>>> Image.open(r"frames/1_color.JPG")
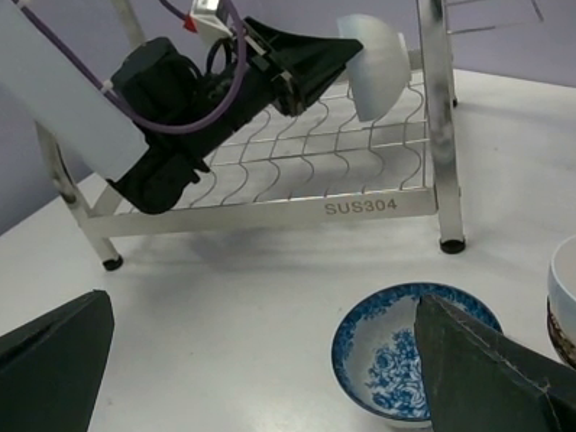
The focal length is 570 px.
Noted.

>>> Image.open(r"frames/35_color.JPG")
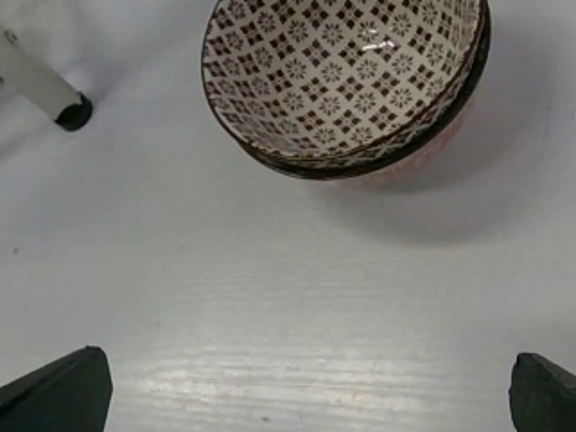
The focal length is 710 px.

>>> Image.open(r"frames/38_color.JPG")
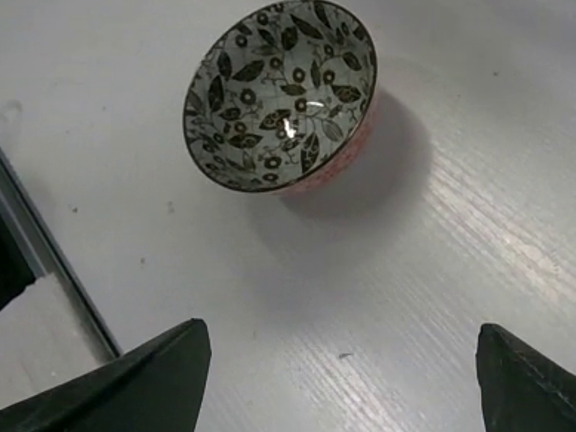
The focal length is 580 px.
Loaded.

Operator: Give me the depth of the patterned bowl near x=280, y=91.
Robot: 14.8 inches.
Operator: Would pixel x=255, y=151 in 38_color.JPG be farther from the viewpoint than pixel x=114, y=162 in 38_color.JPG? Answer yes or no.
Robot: No.
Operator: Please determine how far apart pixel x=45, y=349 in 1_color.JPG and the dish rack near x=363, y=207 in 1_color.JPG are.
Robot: 16.6 inches.
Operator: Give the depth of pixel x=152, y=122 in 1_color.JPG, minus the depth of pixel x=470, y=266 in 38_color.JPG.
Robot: 9.0 inches.
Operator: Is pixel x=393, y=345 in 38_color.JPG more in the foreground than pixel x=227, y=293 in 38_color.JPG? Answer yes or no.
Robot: Yes.
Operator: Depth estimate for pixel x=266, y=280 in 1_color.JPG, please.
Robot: 22.4 inches.
